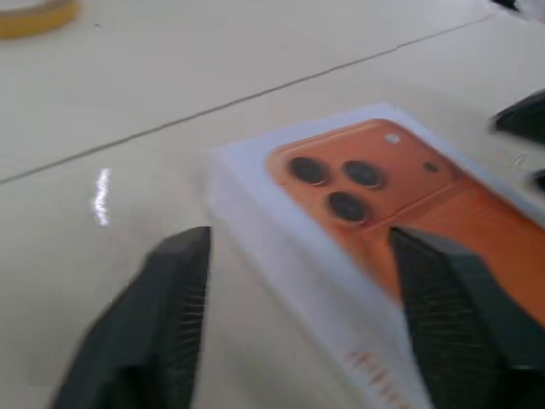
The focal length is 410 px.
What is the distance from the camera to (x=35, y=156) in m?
0.158

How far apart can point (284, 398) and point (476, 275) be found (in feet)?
0.203

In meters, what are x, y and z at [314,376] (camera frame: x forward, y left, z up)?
(0.116, -0.012, -0.049)

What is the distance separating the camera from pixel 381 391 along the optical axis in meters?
0.113

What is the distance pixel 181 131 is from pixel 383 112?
9.6 cm

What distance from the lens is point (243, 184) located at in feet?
0.463

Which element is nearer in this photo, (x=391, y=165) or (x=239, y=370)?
(x=239, y=370)

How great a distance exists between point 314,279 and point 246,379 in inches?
1.36

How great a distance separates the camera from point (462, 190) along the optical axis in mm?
164

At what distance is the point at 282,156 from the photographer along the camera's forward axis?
15.4 cm

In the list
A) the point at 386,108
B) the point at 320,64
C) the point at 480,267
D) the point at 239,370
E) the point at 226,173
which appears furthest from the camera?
the point at 320,64

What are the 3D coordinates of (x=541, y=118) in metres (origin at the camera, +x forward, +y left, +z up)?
(0.156, -0.102, 0.033)

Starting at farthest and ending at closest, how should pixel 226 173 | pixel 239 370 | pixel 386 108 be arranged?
pixel 386 108
pixel 226 173
pixel 239 370

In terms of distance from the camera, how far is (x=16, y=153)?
6.17 inches

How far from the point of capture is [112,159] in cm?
16.7

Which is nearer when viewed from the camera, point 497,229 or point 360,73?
point 497,229

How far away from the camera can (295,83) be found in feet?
0.813

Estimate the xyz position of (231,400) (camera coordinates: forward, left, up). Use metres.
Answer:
(0.103, 0.010, -0.049)

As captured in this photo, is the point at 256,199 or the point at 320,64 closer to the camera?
the point at 256,199

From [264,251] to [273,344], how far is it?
3.2 centimetres

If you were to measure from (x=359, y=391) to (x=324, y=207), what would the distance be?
5.7 cm

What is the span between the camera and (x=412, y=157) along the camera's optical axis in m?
0.172

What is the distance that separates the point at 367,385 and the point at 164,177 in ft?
0.348
